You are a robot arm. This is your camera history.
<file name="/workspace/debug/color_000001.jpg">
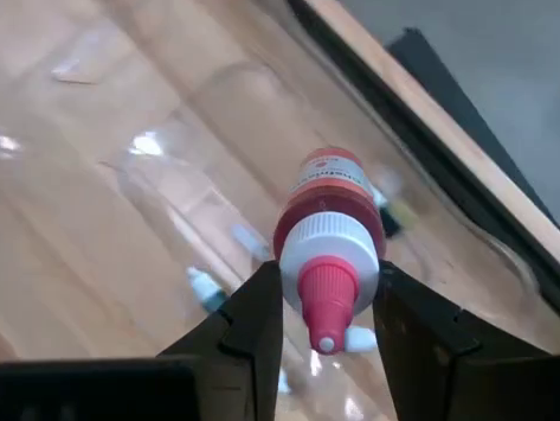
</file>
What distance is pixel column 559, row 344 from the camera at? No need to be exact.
26 centimetres.
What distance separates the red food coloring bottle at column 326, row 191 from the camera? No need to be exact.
12 centimetres.
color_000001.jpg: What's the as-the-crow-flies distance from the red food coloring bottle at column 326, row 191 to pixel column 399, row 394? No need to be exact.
6 centimetres.
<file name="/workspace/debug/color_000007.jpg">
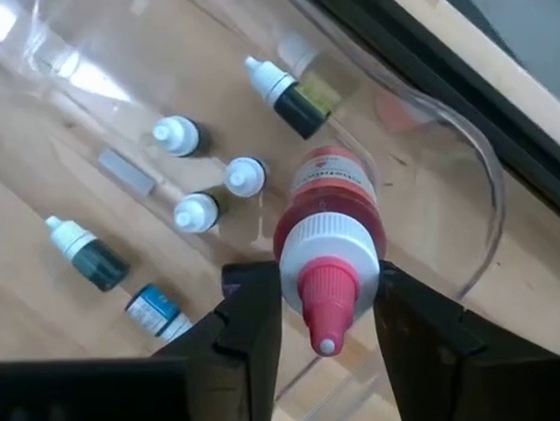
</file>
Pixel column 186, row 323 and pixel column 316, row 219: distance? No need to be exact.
13 centimetres.
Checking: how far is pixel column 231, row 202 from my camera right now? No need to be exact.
21 centimetres.
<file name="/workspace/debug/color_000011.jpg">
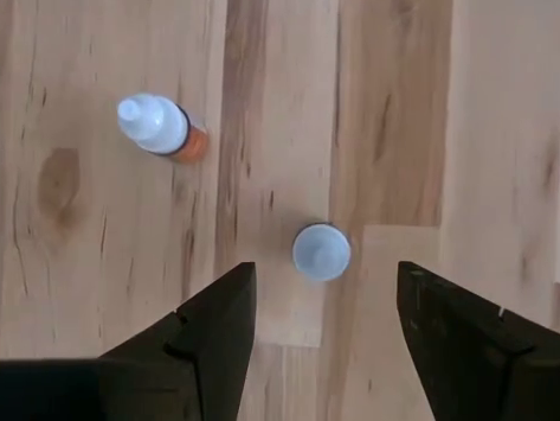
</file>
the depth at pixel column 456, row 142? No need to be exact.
15 centimetres.
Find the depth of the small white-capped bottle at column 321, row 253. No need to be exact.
11 centimetres.
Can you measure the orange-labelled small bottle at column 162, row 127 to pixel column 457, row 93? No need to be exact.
11 centimetres.
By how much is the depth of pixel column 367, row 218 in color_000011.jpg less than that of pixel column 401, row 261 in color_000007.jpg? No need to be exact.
6 centimetres.
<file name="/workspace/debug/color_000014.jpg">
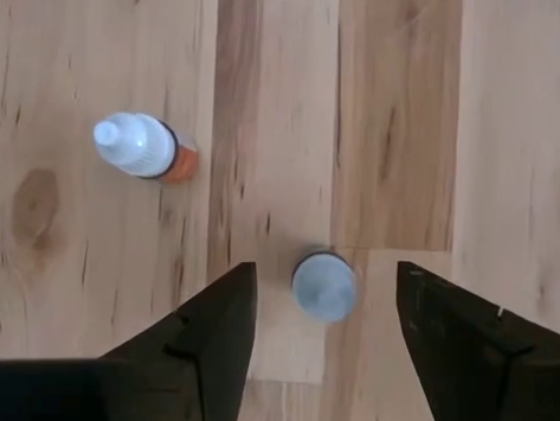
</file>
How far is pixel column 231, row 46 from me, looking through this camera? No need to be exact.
14 centimetres.
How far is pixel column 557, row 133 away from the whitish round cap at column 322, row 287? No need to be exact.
11 centimetres.
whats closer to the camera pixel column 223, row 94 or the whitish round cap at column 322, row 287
The whitish round cap at column 322, row 287.
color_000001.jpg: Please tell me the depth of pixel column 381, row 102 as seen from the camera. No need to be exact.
28 centimetres.
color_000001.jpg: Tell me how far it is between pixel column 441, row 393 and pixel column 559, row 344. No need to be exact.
27 centimetres.
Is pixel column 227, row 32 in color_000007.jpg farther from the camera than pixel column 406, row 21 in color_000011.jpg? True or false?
True.
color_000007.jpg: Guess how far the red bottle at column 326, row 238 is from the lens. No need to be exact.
10 centimetres.
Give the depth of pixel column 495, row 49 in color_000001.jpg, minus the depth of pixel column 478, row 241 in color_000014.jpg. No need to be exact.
96 centimetres.
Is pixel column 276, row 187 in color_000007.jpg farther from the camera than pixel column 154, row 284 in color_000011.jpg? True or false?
True.
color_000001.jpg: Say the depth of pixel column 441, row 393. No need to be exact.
6 centimetres.
